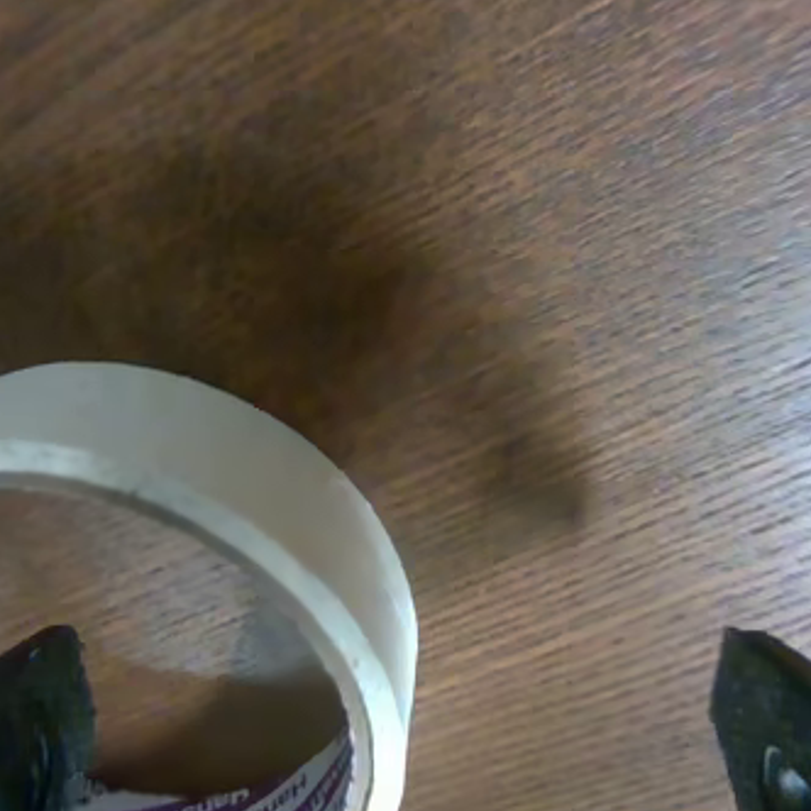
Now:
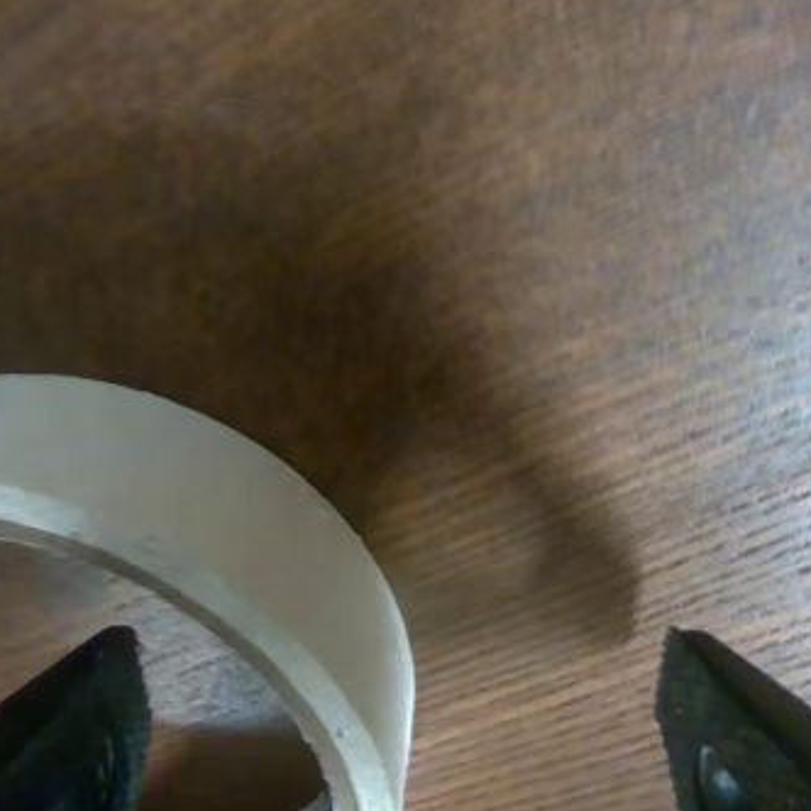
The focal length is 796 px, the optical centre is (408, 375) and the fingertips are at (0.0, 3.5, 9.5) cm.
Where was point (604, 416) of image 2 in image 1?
[580, 396]
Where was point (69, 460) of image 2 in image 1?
[126, 430]
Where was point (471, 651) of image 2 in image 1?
[465, 609]
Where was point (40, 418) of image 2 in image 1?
[97, 397]
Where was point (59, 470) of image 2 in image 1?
[119, 438]
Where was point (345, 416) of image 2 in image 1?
[358, 397]
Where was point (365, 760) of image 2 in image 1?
[377, 687]
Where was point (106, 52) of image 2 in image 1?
[159, 87]
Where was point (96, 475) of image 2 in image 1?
[149, 442]
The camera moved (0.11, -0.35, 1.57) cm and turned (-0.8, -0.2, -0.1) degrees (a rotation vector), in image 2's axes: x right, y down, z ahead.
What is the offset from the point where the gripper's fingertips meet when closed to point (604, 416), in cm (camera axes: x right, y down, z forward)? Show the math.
Same point in image 1: (580, 396)
Lens distortion: small
Corrected for the turn = (580, 396) rotated by (0.8, 0.2, 0.1) degrees = (583, 385)
Shift in y = 385 - 416 = -31 px
Pixels from centre = 385 - 375 = 10 px
Depth = (focal length * move down - pixels from centre * move ahead) / shift = (796 * (-0.35) - 10 * 1.57) / (-31) = (-278.6 - 15.7) / (-31) = -294.3 / (-31) = 9.5 cm
Right of the camera = (x - centre x) * depth / focal length = (604 - 408) * 9.5 / 796 = 2.3 cm
Down from the camera = (y - centre y) * depth / focal length = (416 - 375) * 9.5 / 796 = 0.5 cm
Offset = (right, down, depth) - fingertips = (2.3, 0.5, 9.5) - (0.0, 3.5, 9.5) = (2.3, -3.0, 0.0) cm
Would closing now pinch that exact spot? no
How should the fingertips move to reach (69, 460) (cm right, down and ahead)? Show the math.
Same point in image 1: (126, 430)
Lens distortion: small
Corrected for the turn = (126, 430) rotated by (0.8, 0.2, 0.1) degrees = (129, 418)
Shift in x = 129 - 69 = 60 px
Pixels from centre = 129 - 408 = -279 px
Depth = (focal length * move right - pixels from centre * move ahead) / shift = (796 * 0.11 - (-279) * 1.57) / 60 = (87.56 - (-438.03)) / 60 = 525.59 / 60 = 8.8 cm
Right of the camera = (x - centre x) * depth / focal length = (69 - 408) * 8.8 / 796 = -3.7 cm
Down from the camera = (y - centre y) * depth / focal length = (460 - 375) * 8.8 / 796 = 0.9 cm
Offset = (right, down, depth) - fingertips = (-3.7, 0.9, 8.8) - (0.0, 3.5, 9.5) = (-3.7, -2.6, -0.7) cm
Would closing now pinch that exact spot? no
